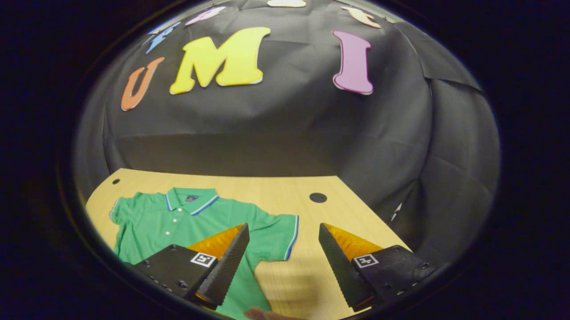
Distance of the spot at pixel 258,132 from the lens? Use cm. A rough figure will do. 42 centimeters
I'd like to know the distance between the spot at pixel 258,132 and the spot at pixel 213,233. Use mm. 335 millimeters
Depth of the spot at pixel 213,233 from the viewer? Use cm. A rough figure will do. 24 centimeters
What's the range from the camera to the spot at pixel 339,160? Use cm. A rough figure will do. 52 centimeters
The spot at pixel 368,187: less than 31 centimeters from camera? no
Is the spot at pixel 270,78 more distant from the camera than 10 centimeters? yes
